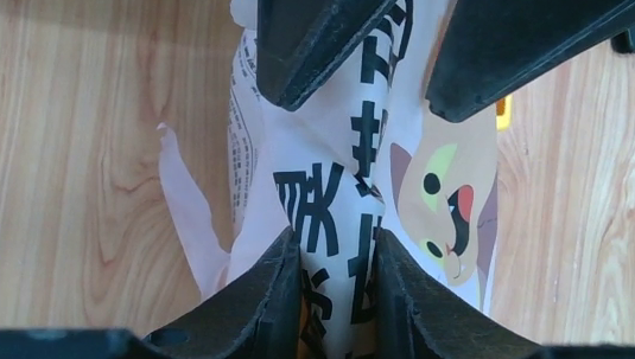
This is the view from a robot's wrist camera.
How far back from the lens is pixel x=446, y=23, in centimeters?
About 15.4 cm.
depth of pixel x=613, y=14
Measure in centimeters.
About 10.6 cm.
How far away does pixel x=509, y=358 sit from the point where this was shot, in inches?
About 2.4 in.
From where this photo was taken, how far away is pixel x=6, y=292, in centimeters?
About 27.8 cm.
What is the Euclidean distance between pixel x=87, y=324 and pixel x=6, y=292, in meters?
About 0.045 m.
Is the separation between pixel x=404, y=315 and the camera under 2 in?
Nope.
